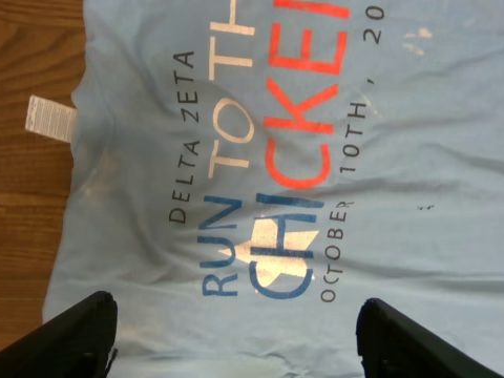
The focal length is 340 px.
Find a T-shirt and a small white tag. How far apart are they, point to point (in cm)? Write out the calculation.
T-shirt: at (323, 142), depth ≈ 27.7 cm
Small white tag: at (50, 119), depth ≈ 25.5 cm
Offset in the image plane ≈ 21.1 cm
Depth offset = 27.7 − 25.5 = 2.2 cm
Straight-line distance = √(offset in the image plane² + depth offset²) = √(21.1² + 2.2²) = 21.2 cm
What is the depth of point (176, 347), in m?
0.324
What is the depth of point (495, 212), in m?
0.309
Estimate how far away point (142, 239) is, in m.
0.289
